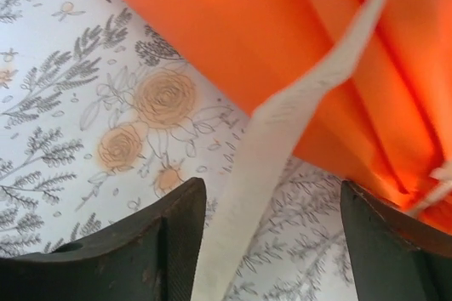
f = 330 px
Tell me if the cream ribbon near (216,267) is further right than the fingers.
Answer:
No
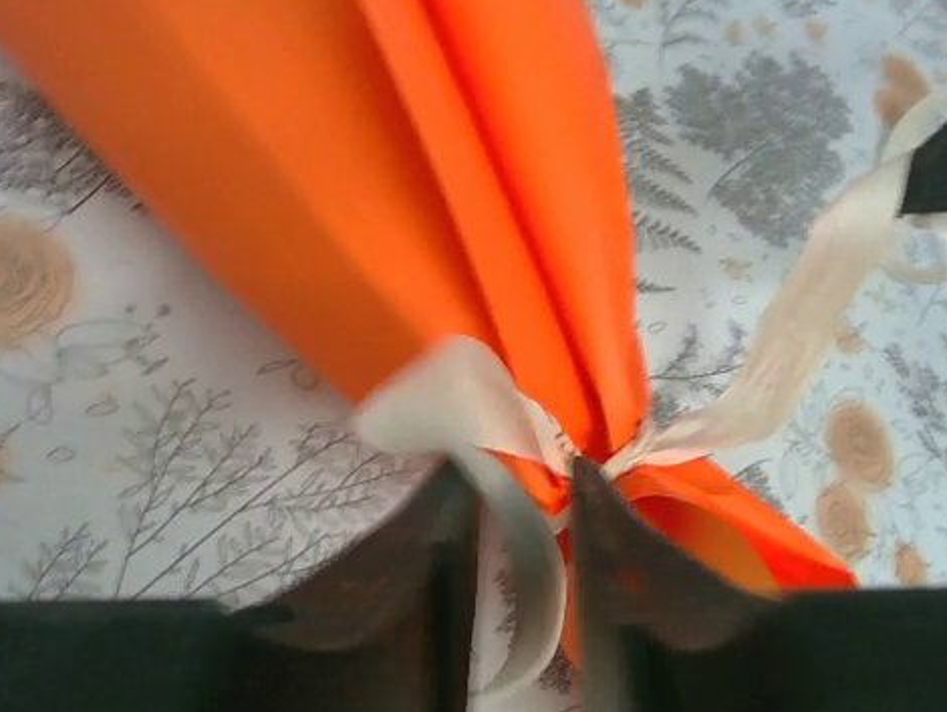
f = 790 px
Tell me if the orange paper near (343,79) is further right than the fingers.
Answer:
No
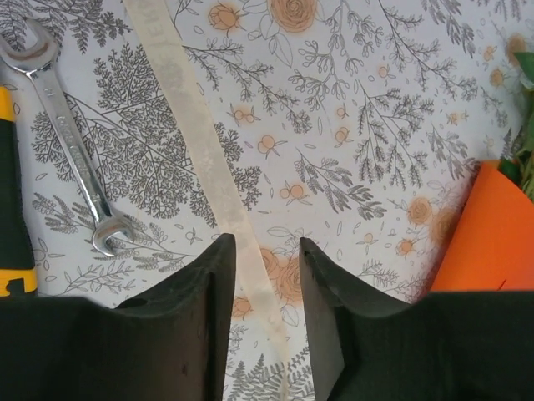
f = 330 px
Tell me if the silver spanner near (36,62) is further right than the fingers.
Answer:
No
